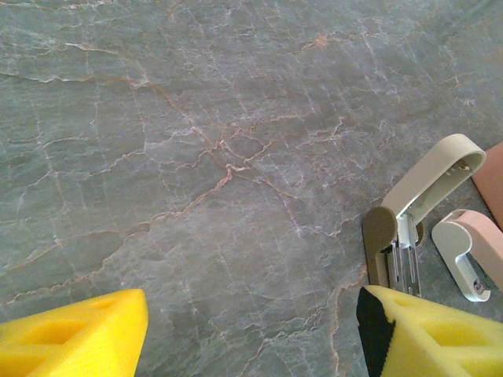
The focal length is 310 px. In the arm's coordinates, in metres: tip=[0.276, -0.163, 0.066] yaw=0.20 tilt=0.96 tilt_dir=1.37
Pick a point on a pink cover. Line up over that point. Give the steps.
Pink cover: at (488, 242)
Where the gripper would land: (193, 309)
Offset right in the image ≈ 0.187 m
Offset up in the image ≈ 0.042 m
Image right, in the arm's axes = (cos(yaw), sin(yaw)) = (cos(0.20), sin(0.20)) = (0.980, 0.199)
Image up, in the arm's axes = (-sin(yaw), cos(yaw)) = (-0.199, 0.980)
Move = offset right × image right + offset up × image up = 0.187 × (0.980, 0.199) + 0.042 × (-0.199, 0.980) = (0.175, 0.078) m
New position = tip + move = (0.276, -0.163) + (0.175, 0.078) = (0.451, -0.085) m
Distance to move = √(0.175² + 0.078²) = 0.192 m
Lined up already (within 0.02 m)? 0.192 ≥ 0.02, so no
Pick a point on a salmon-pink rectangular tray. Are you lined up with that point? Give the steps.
Salmon-pink rectangular tray: at (494, 177)
Where the gripper would land: (193, 309)
Offset right in the image ≈ 0.256 m
Offset up in the image ≈ 0.108 m
Image right, in the arm's axes = (cos(yaw), sin(yaw)) = (cos(0.20), sin(0.20)) = (0.980, 0.199)
Image up, in the arm's axes = (-sin(yaw), cos(yaw)) = (-0.199, 0.980)
Move = offset right × image right + offset up × image up = 0.256 × (0.980, 0.199) + 0.108 × (-0.199, 0.980) = (0.229, 0.157) m
New position = tip + move = (0.276, -0.163) + (0.229, 0.157) = (0.505, -0.006) m
Distance to move = √(0.229² + 0.157²) = 0.278 m
Lined up (within 0.02 m)? 0.278 ≥ 0.02, so no
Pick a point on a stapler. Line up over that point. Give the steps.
Stapler: at (429, 184)
Where the gripper would land: (193, 309)
Offset right in the image ≈ 0.112 m
Offset up in the image ≈ 0.062 m
Image right, in the arm's axes = (cos(yaw), sin(yaw)) = (cos(0.20), sin(0.20)) = (0.980, 0.199)
Image up, in the arm's axes = (-sin(yaw), cos(yaw)) = (-0.199, 0.980)
Move = offset right × image right + offset up × image up = 0.112 × (0.980, 0.199) + 0.062 × (-0.199, 0.980) = (0.097, 0.083) m
New position = tip + move = (0.276, -0.163) + (0.097, 0.083) = (0.373, -0.080) m
Distance to move = √(0.097² + 0.083²) = 0.128 m
Lined up already (within 0.02 m)? 0.128 ≥ 0.02, so no
